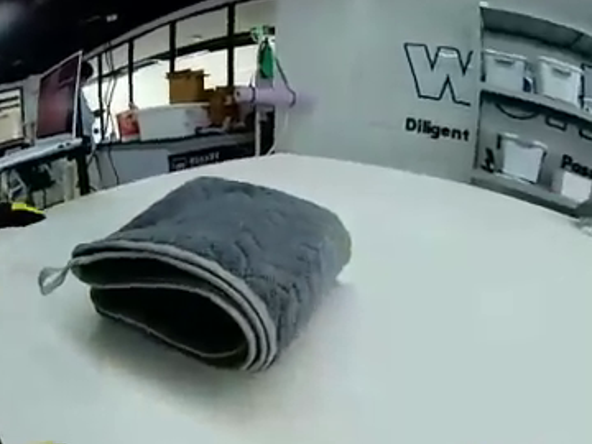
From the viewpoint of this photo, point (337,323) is 28.1 cm away.
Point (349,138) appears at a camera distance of 284.8 cm.
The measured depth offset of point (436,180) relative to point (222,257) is 86.1 cm.
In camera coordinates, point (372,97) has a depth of 267.9 cm.
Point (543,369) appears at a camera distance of 22.0 cm.
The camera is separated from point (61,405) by 16.5 cm.
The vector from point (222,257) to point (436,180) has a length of 100.2 cm.
